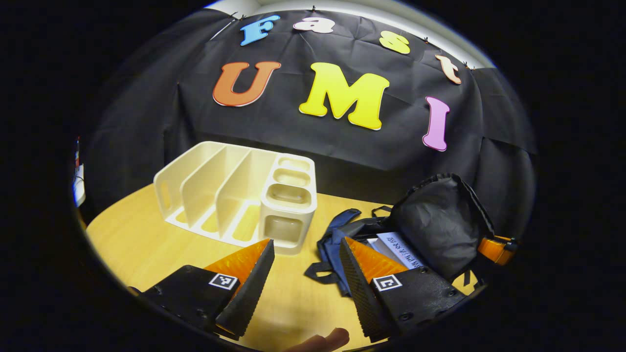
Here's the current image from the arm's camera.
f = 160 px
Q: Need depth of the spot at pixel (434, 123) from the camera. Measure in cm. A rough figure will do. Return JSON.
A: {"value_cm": 50}
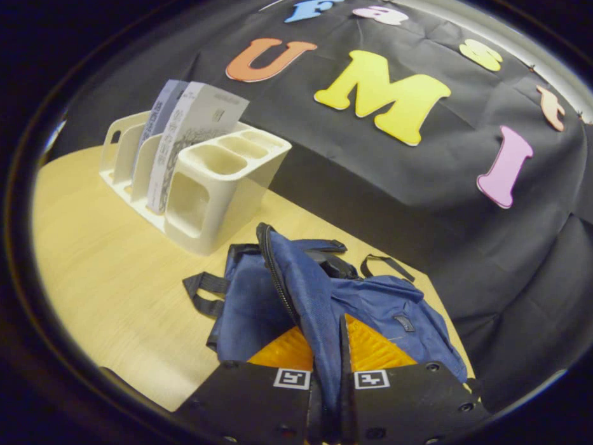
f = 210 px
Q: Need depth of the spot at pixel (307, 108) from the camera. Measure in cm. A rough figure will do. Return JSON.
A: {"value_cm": 58}
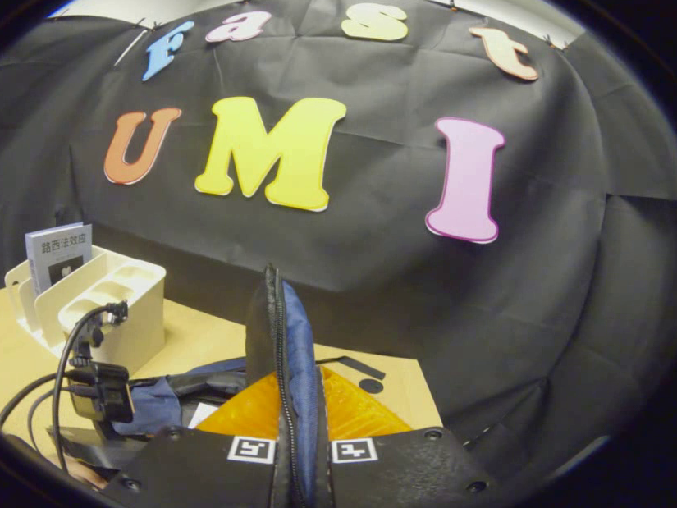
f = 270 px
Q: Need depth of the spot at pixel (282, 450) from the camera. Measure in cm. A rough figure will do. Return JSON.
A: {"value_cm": 6}
